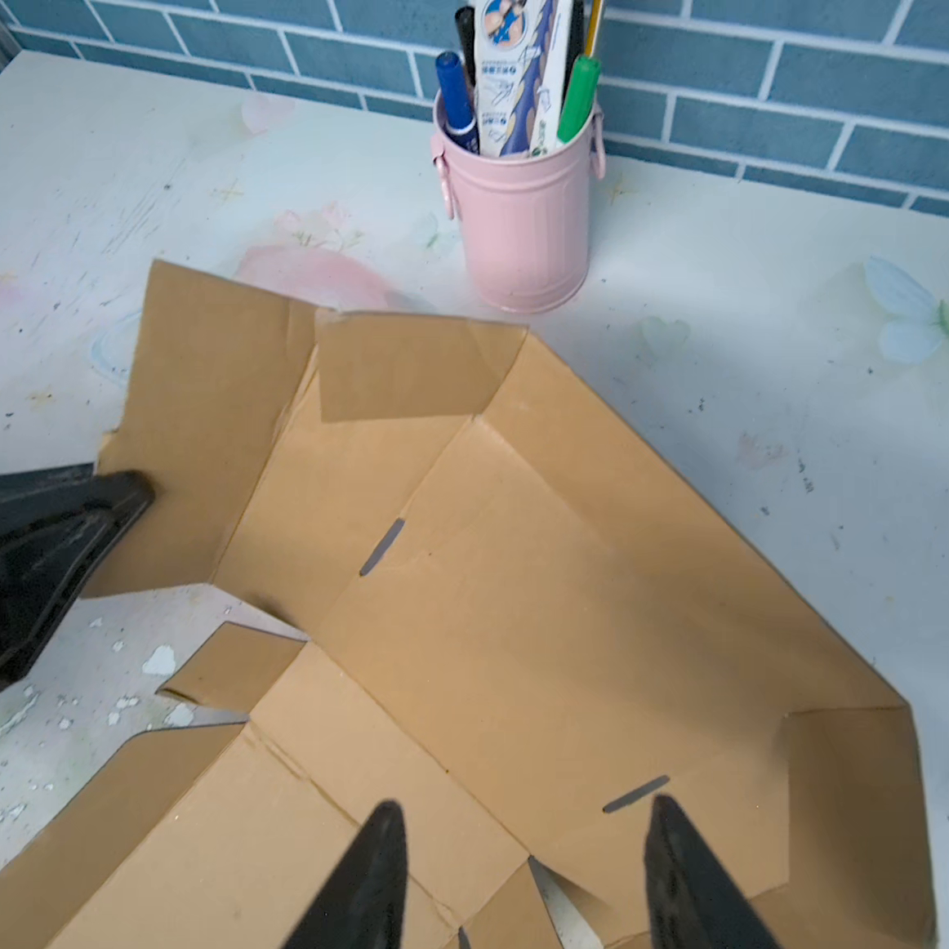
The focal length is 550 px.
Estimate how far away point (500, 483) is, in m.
0.201
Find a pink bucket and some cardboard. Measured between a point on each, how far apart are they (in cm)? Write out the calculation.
Pink bucket: at (517, 202), depth ~ 32.8 cm
Cardboard: at (561, 655), depth ~ 22.1 cm
Difference across the image ~ 22.7 cm
Depth difference = 32.8 - 22.1 = 10.7 cm
Distance = sqrt(difference across the image**2 + depth difference**2) = sqrt(22.7**2 + 10.7**2) = 25.1 cm
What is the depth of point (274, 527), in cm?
23.6
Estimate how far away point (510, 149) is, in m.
0.336
